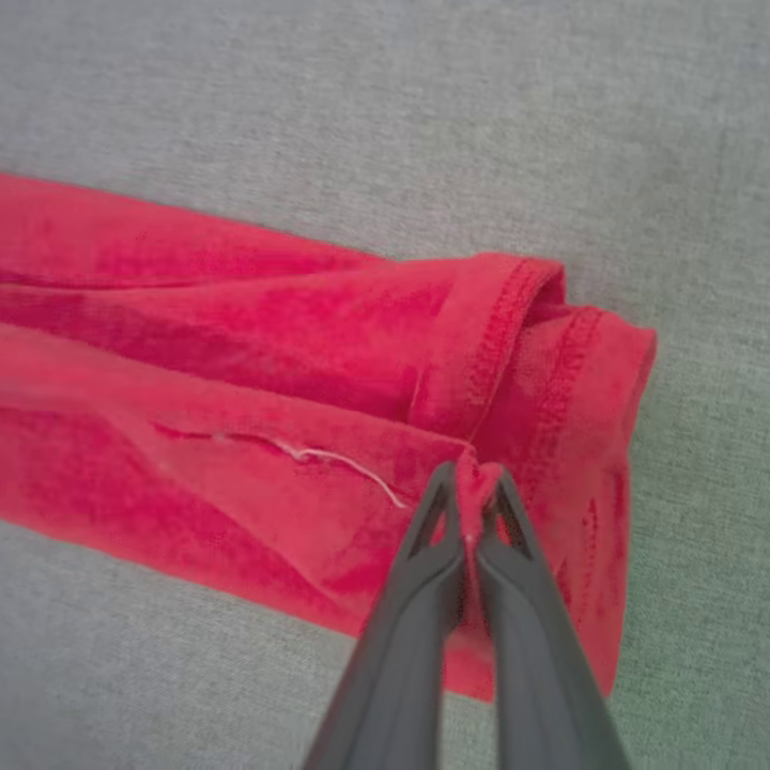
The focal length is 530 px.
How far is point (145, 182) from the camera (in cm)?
17.1
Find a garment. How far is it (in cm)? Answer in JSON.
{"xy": [154, 396], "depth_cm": 14.0}
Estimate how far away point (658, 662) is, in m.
0.140
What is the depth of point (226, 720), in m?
0.162
